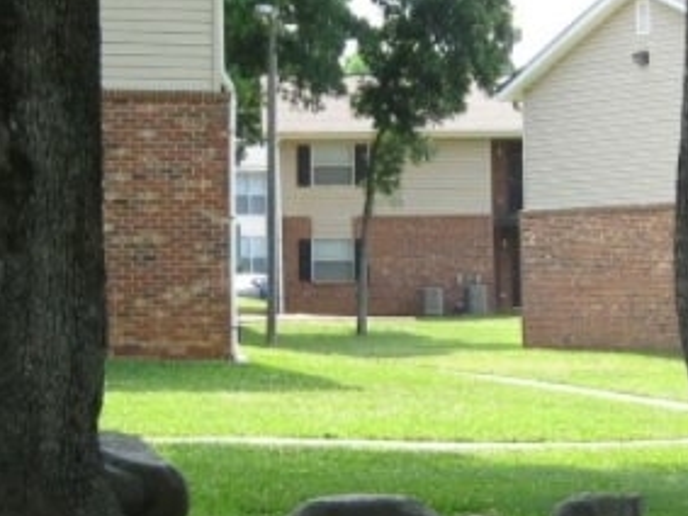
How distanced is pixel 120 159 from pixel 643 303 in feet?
54.9

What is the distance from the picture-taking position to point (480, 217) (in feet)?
210

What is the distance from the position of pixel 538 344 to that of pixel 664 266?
13.3ft

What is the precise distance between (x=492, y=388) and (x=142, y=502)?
52.3 feet

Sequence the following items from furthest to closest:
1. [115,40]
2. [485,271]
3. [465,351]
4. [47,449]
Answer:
[485,271] → [465,351] → [115,40] → [47,449]

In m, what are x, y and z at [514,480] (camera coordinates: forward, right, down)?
(17.97, 1.32, 1.73)

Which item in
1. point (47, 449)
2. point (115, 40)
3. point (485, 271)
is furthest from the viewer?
point (485, 271)

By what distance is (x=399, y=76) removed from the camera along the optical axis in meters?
48.1

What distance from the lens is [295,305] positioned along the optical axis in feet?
217

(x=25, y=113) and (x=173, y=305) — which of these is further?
(x=173, y=305)

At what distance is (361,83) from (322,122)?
14890mm

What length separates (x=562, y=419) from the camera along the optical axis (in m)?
24.6

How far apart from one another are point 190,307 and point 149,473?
14.7 meters

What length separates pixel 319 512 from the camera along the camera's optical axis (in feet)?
44.9

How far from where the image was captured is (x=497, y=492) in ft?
55.5

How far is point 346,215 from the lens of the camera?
6504 centimetres

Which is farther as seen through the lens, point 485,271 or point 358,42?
point 485,271

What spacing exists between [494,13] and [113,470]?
3537 centimetres

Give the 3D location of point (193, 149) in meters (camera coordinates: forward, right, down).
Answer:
(27.80, -1.79, -1.29)

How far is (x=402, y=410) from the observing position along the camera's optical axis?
2462 centimetres

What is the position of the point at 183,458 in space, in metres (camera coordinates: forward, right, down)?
(18.63, -1.29, 1.61)

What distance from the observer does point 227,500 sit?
16.1 meters

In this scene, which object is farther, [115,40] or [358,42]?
[358,42]
